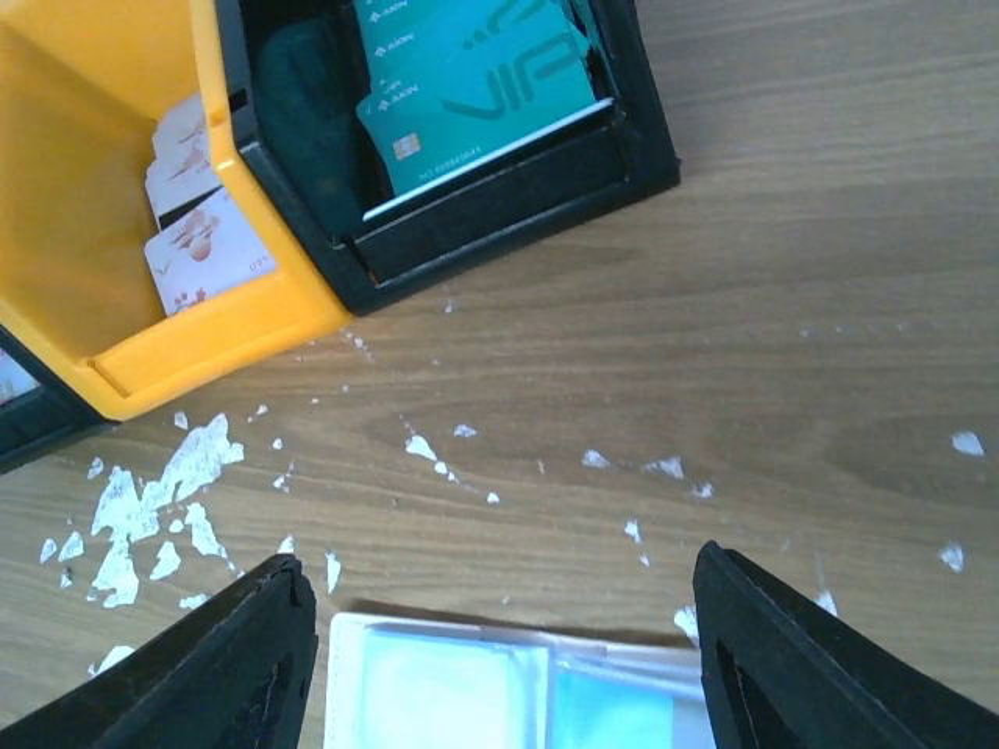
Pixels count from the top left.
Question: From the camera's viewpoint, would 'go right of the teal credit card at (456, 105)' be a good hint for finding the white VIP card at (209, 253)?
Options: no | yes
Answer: no

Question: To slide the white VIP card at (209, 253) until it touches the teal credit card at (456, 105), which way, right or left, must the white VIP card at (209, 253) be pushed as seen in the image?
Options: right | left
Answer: right

